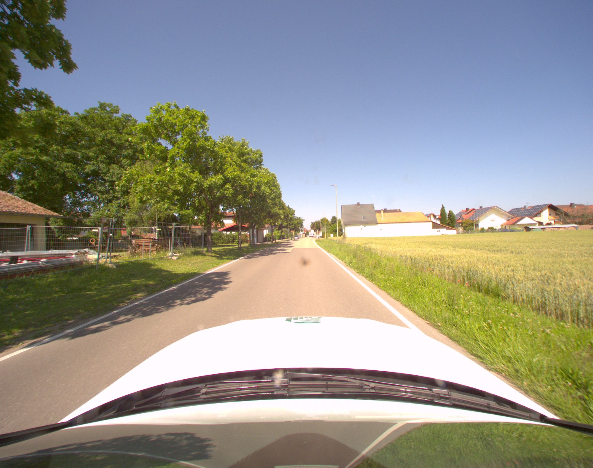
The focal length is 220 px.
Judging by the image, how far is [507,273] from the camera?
17.5ft

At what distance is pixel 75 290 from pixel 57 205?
23845mm

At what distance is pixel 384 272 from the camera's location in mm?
6355

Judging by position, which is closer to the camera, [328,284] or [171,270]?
[328,284]

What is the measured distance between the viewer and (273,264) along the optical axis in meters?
11.7

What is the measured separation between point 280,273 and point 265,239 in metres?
46.2

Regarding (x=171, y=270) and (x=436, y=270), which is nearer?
(x=436, y=270)

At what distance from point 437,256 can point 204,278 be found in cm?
884

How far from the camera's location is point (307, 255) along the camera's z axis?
613 inches

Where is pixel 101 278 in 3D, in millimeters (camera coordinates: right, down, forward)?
(-6496, 1486, 7232)

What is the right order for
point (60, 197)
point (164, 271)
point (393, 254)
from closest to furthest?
1. point (164, 271)
2. point (393, 254)
3. point (60, 197)

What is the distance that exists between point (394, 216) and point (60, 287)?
6602 cm

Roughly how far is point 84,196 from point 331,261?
28.9 m

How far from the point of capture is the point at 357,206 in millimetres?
65603

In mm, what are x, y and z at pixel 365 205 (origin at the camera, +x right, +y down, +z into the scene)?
(19109, -7998, 65627)

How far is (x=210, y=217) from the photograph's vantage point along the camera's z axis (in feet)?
52.2

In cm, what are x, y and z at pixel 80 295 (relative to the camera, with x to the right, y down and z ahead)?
(-580, 162, 584)

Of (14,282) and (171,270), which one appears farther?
(171,270)

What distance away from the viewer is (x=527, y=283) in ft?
15.5

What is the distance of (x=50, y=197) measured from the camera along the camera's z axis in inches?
827

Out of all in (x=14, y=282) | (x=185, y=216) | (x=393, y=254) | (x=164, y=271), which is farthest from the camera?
(x=185, y=216)

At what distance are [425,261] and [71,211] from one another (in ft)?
103

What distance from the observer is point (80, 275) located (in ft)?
24.7
